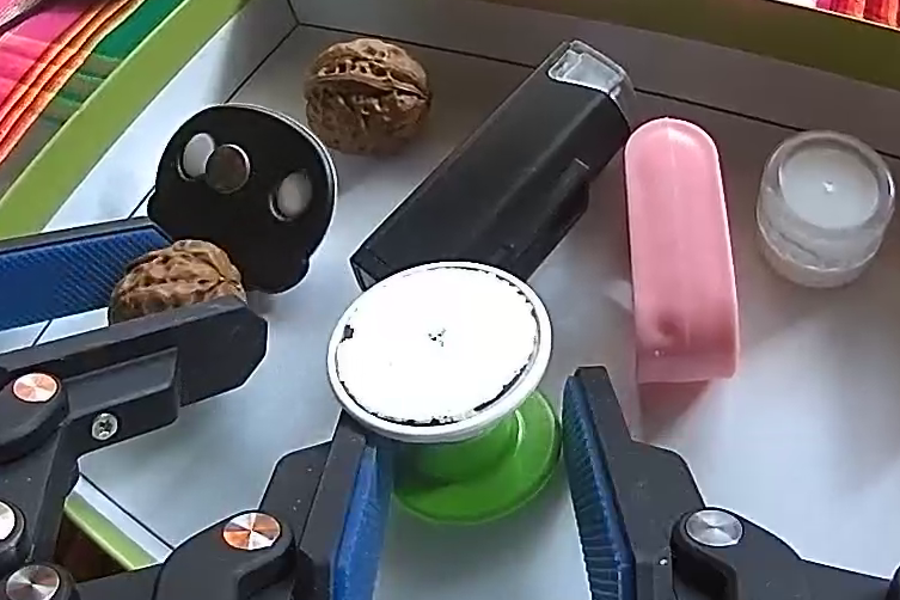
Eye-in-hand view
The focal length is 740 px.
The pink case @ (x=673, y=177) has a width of 17 millimetres.
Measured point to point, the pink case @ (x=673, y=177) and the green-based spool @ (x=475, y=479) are 62 millimetres apart.
